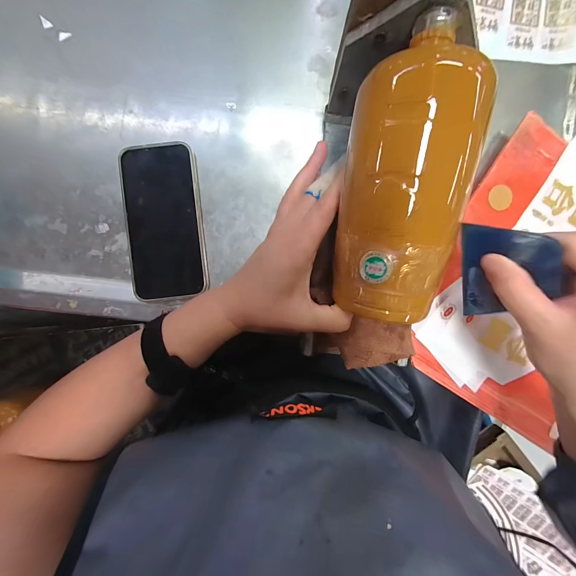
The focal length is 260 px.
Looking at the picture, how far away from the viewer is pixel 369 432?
192 mm

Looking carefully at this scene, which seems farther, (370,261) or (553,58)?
(553,58)

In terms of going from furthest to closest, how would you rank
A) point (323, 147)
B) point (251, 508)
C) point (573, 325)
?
point (323, 147), point (573, 325), point (251, 508)

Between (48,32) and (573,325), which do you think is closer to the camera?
(573,325)

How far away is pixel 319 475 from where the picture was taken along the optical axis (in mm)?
160

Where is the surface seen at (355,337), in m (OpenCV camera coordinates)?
(0.061, 0.045, 0.238)

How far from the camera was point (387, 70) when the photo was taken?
0.16m

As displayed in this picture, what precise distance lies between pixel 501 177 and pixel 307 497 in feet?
1.09

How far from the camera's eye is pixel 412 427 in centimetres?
33.3

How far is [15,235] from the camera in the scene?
0.28m

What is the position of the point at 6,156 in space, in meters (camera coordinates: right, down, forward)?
(-0.308, -0.144, 0.289)

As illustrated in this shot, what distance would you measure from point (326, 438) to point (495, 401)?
225 mm

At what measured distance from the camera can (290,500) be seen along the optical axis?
14.7 centimetres

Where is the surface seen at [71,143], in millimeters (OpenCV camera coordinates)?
(-231, -154, 282)

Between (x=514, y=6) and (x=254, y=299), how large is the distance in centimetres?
41.6

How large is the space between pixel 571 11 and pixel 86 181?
1.785ft

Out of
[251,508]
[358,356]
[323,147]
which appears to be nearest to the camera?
[251,508]

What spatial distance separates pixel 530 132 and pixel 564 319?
0.682ft

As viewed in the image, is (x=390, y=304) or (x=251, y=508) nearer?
(x=251, y=508)

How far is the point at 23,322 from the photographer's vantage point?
1.02 meters

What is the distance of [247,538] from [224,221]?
252 mm

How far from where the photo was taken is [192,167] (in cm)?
26.9

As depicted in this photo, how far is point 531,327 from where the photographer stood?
18.4 cm
